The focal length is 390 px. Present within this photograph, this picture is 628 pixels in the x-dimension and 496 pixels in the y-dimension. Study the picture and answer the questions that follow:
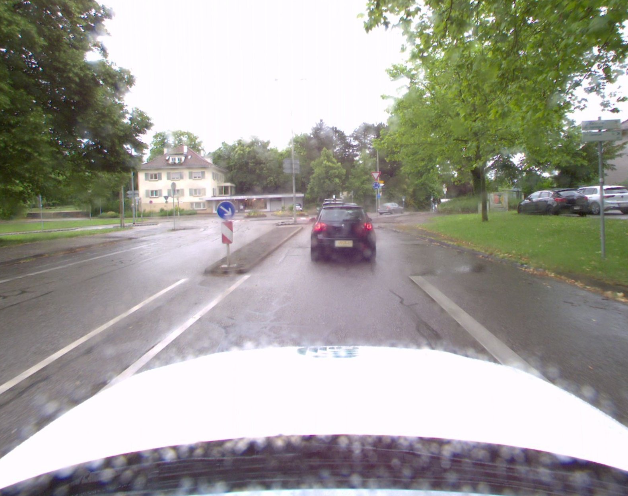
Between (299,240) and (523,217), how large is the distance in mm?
11251

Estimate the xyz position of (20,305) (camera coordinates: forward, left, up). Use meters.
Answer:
(6.57, 4.79, -0.89)

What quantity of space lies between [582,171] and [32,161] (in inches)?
1454

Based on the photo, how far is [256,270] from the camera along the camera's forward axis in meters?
8.75

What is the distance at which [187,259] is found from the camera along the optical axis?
36.6ft

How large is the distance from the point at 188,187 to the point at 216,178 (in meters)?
7.01

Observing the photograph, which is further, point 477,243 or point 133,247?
point 133,247

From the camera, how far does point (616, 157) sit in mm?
34245

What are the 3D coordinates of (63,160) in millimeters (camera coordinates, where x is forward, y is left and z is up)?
(17030, 11127, 3872)

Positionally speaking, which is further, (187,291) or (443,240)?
(443,240)

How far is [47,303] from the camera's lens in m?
6.61

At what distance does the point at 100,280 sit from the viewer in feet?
28.2

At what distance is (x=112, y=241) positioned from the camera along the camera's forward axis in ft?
67.6

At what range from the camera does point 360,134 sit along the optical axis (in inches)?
2953

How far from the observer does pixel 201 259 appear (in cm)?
1115

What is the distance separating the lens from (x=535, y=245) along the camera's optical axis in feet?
34.5

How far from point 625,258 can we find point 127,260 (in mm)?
12613

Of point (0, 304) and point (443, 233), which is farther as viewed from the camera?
point (443, 233)

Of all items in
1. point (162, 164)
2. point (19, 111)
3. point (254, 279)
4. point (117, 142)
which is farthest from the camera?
point (162, 164)

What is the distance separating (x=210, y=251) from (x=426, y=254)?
704 cm

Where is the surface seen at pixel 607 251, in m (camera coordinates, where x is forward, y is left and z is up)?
(8.64, -6.64, -0.06)

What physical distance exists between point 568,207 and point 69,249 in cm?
2282

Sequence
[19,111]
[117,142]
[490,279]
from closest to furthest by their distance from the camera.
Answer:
1. [490,279]
2. [19,111]
3. [117,142]
